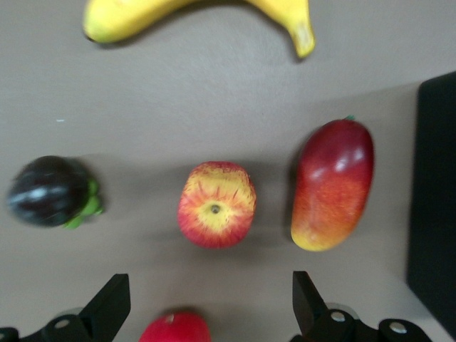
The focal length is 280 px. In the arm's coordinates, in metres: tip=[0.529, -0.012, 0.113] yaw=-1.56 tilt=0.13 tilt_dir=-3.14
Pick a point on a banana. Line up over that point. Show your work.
Banana: pixel (111, 21)
Spot straight below the gripper: (217, 237)
Error right in the picture ≈ -0.080 m
Error up in the picture ≈ 0.170 m
Picture right, in the arm's axes = (cos(yaw), sin(yaw)) = (cos(-1.56), sin(-1.56)) = (0.011, -1.000)
Picture up, in the arm's axes = (-sin(yaw), cos(yaw)) = (1.000, 0.011)
Move = error right × picture right + error up × picture up = -0.080 × (0.011, -1.000) + 0.170 × (1.000, 0.011) = (0.169, 0.082) m
Goal = tip + move = (0.529, -0.012) + (0.169, 0.082) = (0.698, 0.070) m
Distance to move = √(0.169² + 0.082²) = 0.188 m
Already lined up (within 0.02 m)? 0.188 ≥ 0.02, so no
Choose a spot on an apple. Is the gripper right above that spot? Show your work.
Apple: pixel (217, 203)
Spot straight below the gripper: (217, 237)
Error right in the picture ≈ 0.000 m
Error up in the picture ≈ 0.028 m
Picture right, in the arm's axes = (cos(yaw), sin(yaw)) = (cos(-1.56), sin(-1.56)) = (0.011, -1.000)
Picture up, in the arm's axes = (-sin(yaw), cos(yaw)) = (1.000, 0.011)
Move = error right × picture right + error up × picture up = 0.000 × (0.011, -1.000) + 0.028 × (1.000, 0.011) = (0.028, 0.000) m
Goal = tip + move = (0.529, -0.012) + (0.028, 0.000) = (0.557, -0.012) m
Distance to move = √(0.028² + 0.000²) = 0.028 m
Lined up (within 0.02 m)? 0.028 ≥ 0.02, so no
